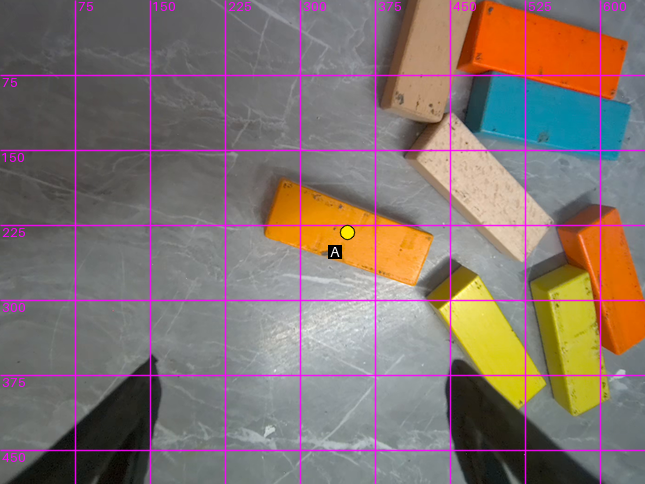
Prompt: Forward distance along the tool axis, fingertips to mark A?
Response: 7.2 centimeters.

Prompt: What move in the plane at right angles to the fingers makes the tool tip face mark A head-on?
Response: 2.1 centimeters right and 0.4 centimeters up.

